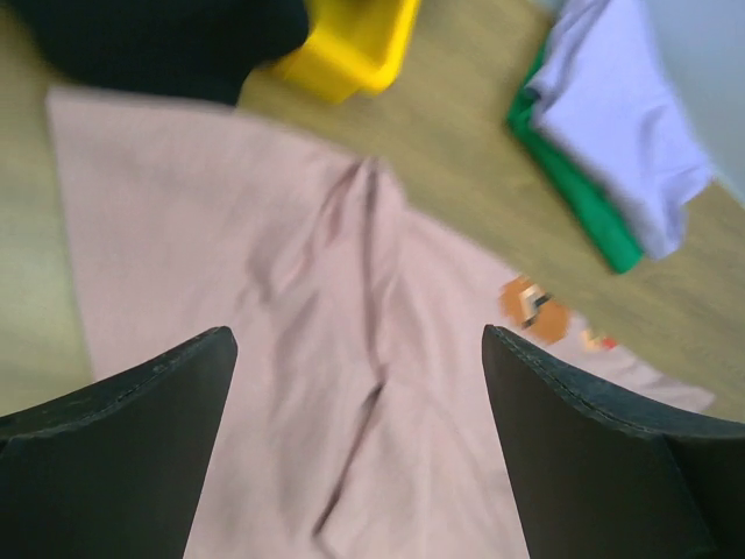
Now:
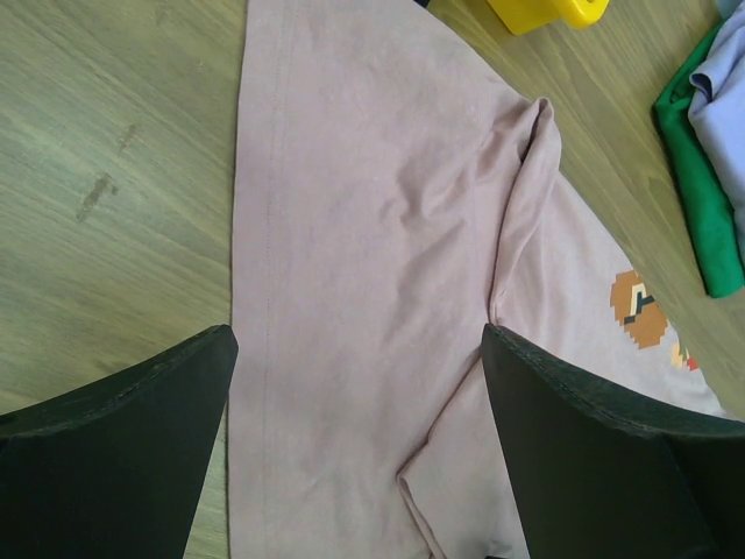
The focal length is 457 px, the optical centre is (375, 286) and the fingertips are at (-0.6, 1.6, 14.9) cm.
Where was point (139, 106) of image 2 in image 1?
out of view
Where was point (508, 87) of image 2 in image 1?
[334, 158]
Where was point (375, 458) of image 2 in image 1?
[286, 527]
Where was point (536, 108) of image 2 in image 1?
[364, 169]
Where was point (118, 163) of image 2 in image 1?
out of view
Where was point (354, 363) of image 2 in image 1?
[243, 449]
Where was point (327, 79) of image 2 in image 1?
[150, 206]
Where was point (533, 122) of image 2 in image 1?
[365, 182]
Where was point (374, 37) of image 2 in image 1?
[186, 157]
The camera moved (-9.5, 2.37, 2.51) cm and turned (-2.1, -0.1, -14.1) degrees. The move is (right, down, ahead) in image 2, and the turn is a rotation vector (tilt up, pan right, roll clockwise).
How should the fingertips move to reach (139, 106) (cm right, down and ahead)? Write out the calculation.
Same point in image 1: out of view, so can't triangulate
Depth: about 20.8 cm
Right of the camera: about -10.9 cm
Down from the camera: about -8.3 cm
Offset = (right, down, depth) - fingertips = (-10.9, -8.3, 20.8) - (-0.6, 1.6, 14.9) = (-10.3, -9.9, 5.9) cm
Is that point where the fingertips would close? no
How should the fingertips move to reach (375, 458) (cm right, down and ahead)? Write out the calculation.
Same point in image 1: (286, 527)
Lens distortion: small
With the camera's turn undone = (286, 527) rotated by (2.1, 0.1, 14.1) degrees = (235, 478)
Shift in x = 235 - 375 = -140 px
Pixels from centre = 235 - 375 = -140 px
Depth = (focal length * move right - pixels from centre * move ahead) / shift = (457 * (-9.5) - (-140) * 2.51) / (-140) = (-4341.5 - (-351.4)) / (-140) = -3990.1 / (-140) = 28.5 cm
Right of the camera = (x - centre x) * depth / focal length = (375 - 375) * 28.5 / 457 = 0.0 cm
Down from the camera = (y - centre y) * depth / focal length = (458 - 286) * 28.5 / 457 = 10.7 cm
Offset = (right, down, depth) - fingertips = (0.0, 10.7, 28.5) - (-0.6, 1.6, 14.9) = (0.6, 9.1, 13.6) cm
Is that point where the fingertips would close? no
